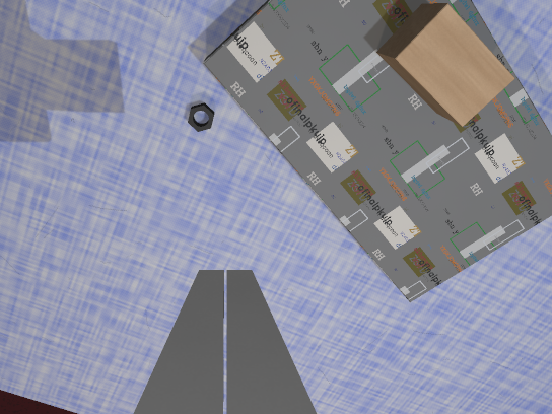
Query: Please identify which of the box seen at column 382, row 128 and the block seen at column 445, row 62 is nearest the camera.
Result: the block
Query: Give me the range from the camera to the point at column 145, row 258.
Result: 331 mm
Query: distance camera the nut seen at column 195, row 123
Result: 283 mm
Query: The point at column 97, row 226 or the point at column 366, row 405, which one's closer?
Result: the point at column 97, row 226
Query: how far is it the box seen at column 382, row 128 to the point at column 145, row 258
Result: 198 mm
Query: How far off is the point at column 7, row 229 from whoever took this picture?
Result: 310 mm
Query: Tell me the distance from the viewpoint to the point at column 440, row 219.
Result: 303 mm
